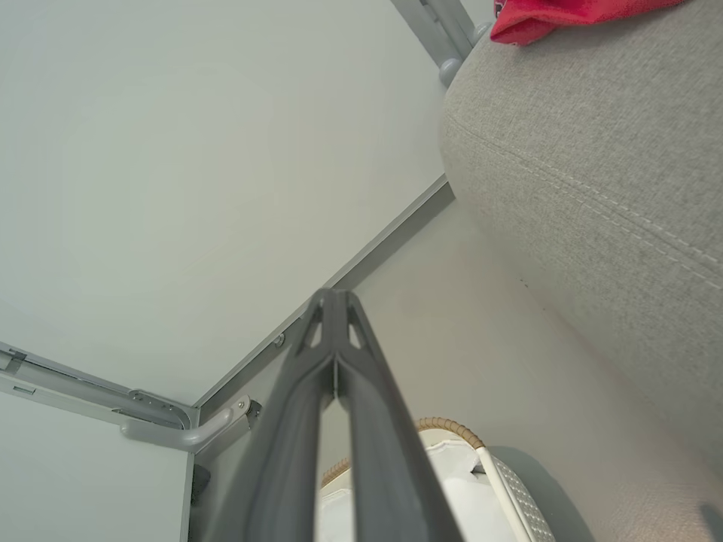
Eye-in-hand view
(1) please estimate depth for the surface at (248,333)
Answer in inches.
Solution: 34.2
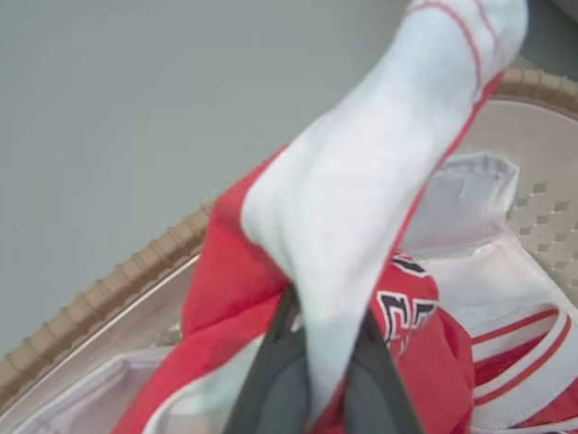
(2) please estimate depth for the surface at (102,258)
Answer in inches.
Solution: 12.5
